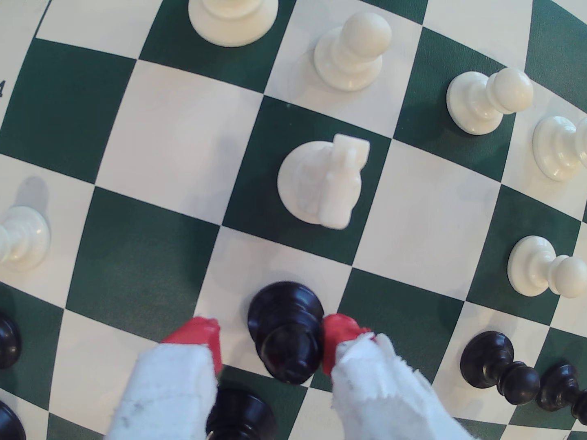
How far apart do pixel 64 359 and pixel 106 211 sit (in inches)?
1.93

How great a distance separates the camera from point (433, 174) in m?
0.14

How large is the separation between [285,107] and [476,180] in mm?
62

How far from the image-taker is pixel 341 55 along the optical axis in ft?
0.41

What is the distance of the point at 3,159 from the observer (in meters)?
0.13

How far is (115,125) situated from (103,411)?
88 mm

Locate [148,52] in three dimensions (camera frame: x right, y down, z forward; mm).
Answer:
(-41, -49, 134)

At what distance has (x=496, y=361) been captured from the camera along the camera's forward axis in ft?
0.45

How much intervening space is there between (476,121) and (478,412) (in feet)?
0.32

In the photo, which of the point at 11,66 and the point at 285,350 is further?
the point at 11,66

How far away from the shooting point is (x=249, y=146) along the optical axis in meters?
0.14

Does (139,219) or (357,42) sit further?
(139,219)

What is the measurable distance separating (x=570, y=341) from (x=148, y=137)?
159mm

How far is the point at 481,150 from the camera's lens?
145mm

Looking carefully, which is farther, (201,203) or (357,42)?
(201,203)

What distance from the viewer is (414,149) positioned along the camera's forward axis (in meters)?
0.14

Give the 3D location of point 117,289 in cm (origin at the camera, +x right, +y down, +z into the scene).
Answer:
(-5.1, 2.0, 13.7)

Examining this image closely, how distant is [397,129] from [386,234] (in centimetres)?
3.1

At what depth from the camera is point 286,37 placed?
0.14 meters

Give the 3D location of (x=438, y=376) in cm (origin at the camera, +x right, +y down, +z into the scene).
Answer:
(4.6, 5.0, 14.8)

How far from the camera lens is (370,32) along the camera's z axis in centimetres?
11.0
